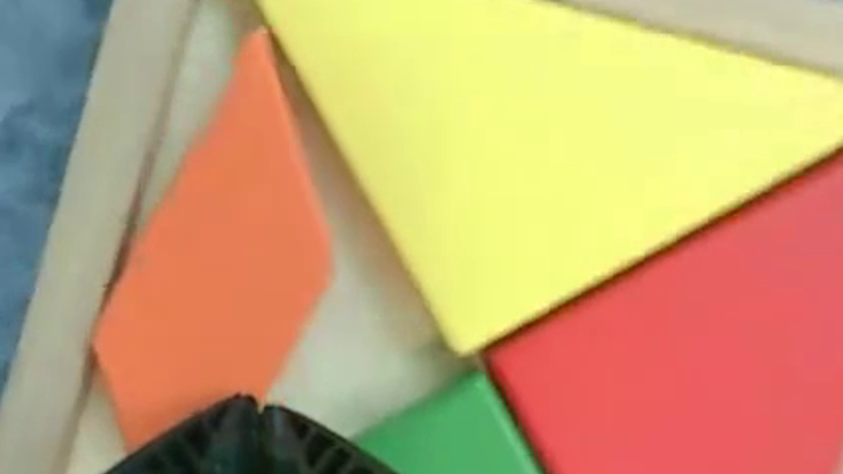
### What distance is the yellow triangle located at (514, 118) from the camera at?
12.2 cm

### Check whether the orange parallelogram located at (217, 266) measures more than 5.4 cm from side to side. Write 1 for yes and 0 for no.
0

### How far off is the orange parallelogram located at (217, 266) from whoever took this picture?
12.5 cm

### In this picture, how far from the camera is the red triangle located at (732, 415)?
12.0 cm

